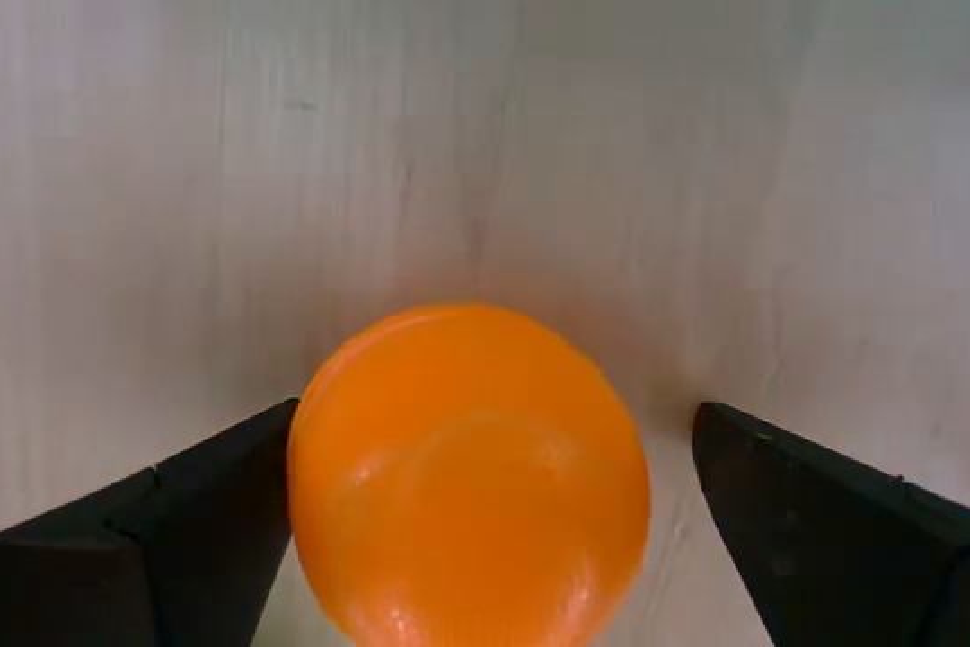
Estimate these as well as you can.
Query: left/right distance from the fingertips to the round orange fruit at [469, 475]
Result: 0.7 cm to the left
